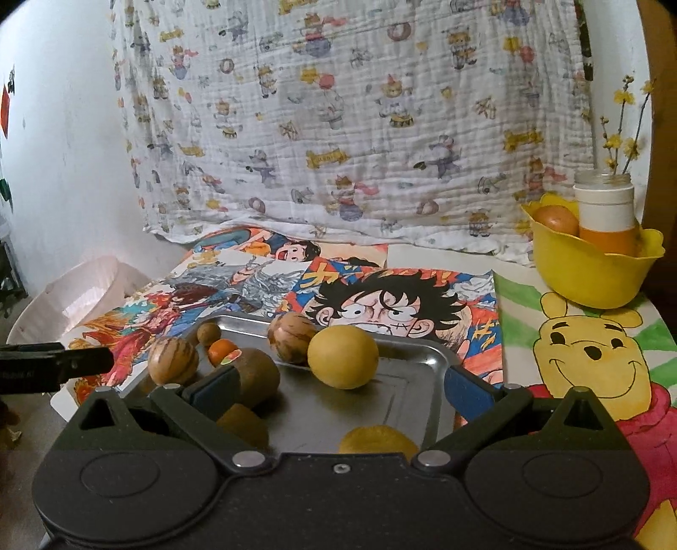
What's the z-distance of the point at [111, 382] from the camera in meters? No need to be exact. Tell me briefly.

About 0.29 metres.

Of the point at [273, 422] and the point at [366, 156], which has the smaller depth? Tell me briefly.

The point at [273, 422], it seems.

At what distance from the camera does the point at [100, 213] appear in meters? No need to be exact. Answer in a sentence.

That's 0.84 metres.

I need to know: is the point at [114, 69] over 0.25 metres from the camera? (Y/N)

Y.

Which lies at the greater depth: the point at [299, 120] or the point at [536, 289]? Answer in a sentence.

My answer is the point at [299, 120].

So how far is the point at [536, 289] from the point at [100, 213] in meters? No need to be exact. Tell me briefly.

Roughly 1.22 metres.

